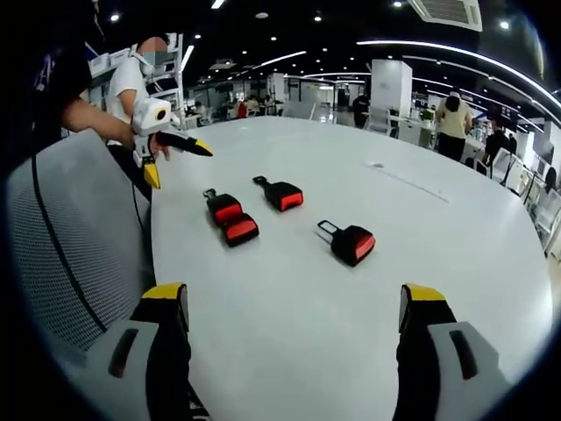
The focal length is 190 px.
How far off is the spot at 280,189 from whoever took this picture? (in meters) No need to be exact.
0.35 m
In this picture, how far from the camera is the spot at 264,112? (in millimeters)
5091 mm
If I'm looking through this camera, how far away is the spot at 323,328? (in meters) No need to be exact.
0.16 m
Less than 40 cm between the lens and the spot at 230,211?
yep
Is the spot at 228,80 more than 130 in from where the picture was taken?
yep
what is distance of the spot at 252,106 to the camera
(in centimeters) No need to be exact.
473 cm
